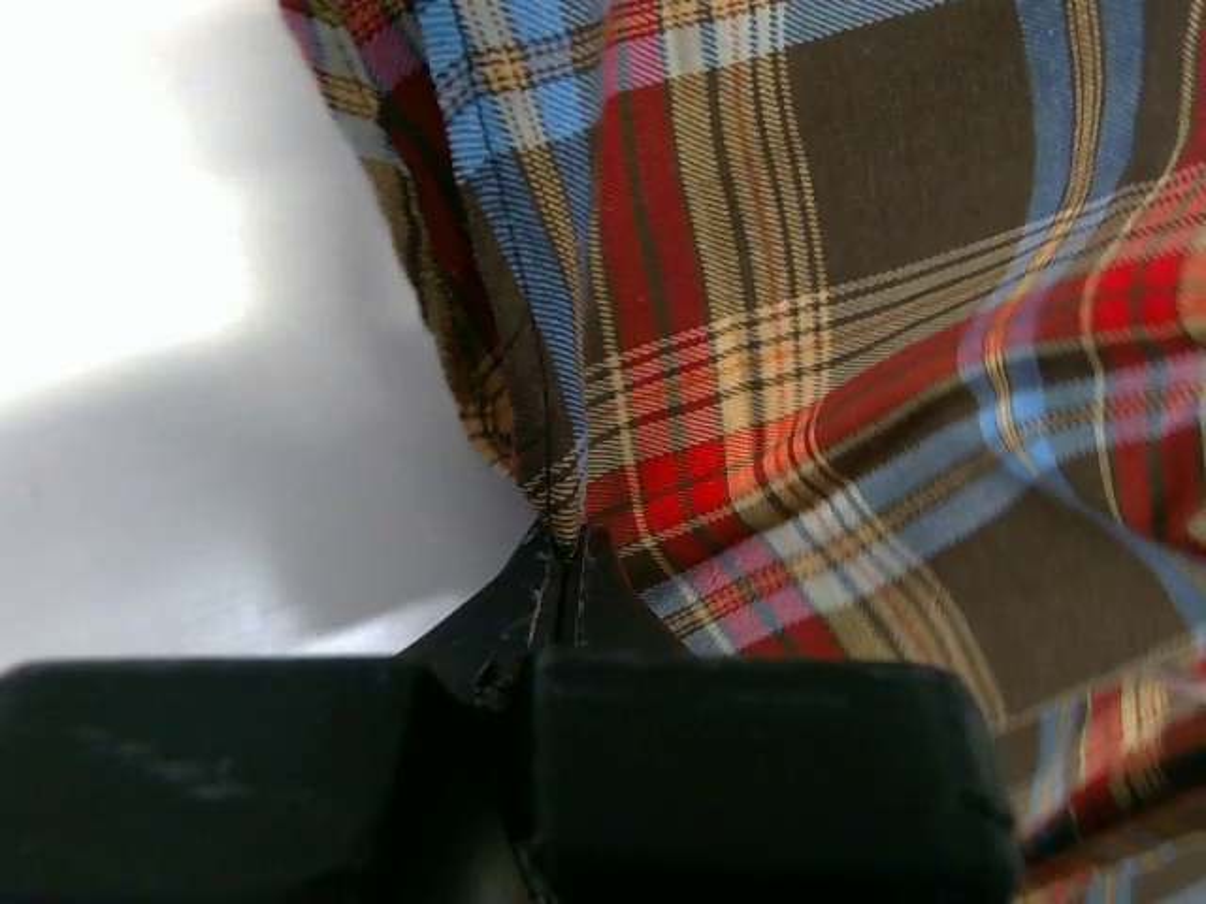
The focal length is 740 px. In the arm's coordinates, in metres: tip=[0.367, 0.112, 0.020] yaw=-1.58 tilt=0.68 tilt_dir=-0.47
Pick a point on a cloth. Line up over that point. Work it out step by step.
Cloth: pixel (814, 292)
Spot straight below the gripper: (567, 535)
Gap right in the image ≈ 0.052 m
Gap up in the image ≈ 0.048 m
Image right, in the arm's axes = (cos(yaw), sin(yaw)) = (cos(-1.58), sin(-1.58)) = (-0.009, -1.000)
Image up, in the arm's axes = (-sin(yaw), cos(yaw)) = (1.000, -0.009)
Move = gap right × image right + gap up × image up = 0.052 × (-0.009, -1.000) + 0.048 × (1.000, -0.009) = (0.048, -0.052) m
Goal = tip + move = (0.367, 0.112) + (0.048, -0.052) = (0.415, 0.060) m
Distance to move = √(0.048² + (-0.052)²) = 0.071 m
Already lined up (within 0.02 m)? 0.071 ≥ 0.02, so no
